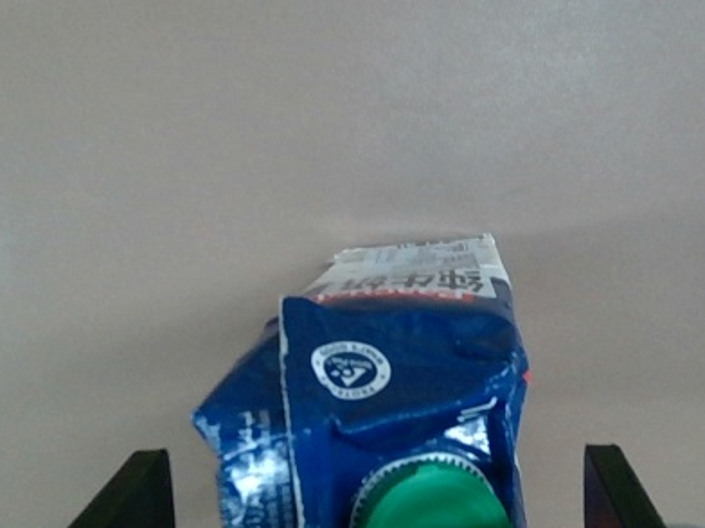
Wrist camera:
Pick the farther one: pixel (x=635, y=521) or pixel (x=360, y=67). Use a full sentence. Comparing pixel (x=360, y=67) and pixel (x=635, y=521), the more distant object is pixel (x=360, y=67).
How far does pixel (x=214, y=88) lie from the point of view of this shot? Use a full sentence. Pixel (x=214, y=88) is at a depth of 0.334 m.
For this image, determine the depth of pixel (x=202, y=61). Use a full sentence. The estimated depth of pixel (x=202, y=61) from the camera is 0.333 m.
